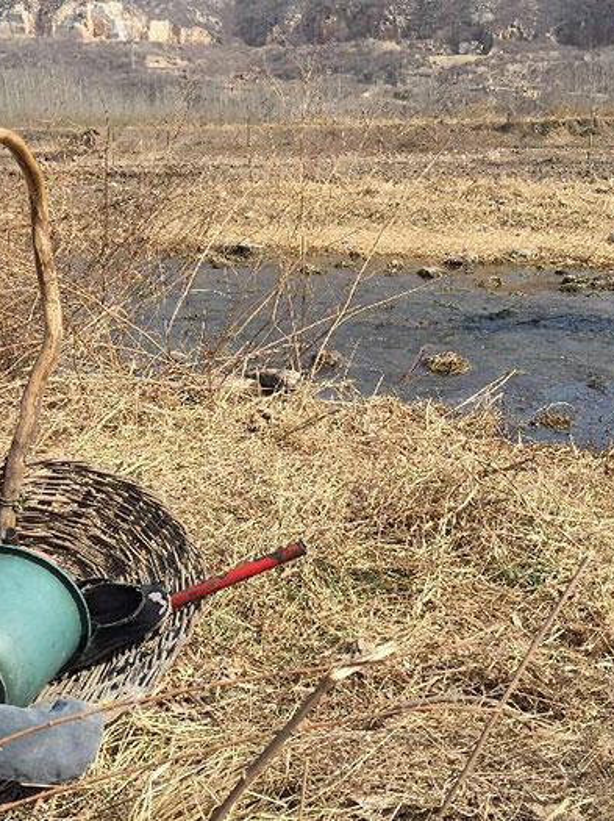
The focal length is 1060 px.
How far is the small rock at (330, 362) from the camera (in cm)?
748.8
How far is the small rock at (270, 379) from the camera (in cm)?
560.2
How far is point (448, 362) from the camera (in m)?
7.738
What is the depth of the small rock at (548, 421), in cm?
632.0
